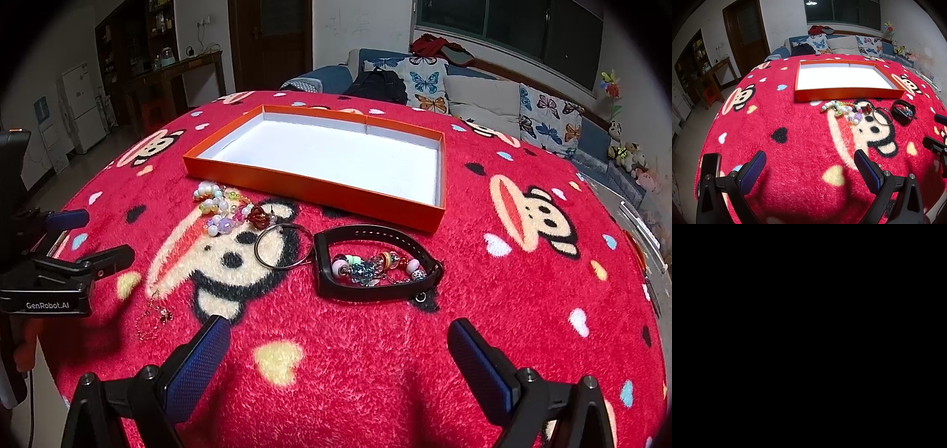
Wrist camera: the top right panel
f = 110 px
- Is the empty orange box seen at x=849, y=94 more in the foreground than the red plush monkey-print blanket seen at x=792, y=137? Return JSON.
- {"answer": false}
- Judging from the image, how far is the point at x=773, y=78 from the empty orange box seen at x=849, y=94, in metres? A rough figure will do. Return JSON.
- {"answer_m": 0.30}
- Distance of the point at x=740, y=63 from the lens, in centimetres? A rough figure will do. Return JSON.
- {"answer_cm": 160}
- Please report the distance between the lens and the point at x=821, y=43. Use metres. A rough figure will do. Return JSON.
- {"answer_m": 1.57}
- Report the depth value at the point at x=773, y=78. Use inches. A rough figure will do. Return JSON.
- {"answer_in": 15}
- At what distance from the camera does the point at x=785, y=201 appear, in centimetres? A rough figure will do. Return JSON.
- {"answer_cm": 12}
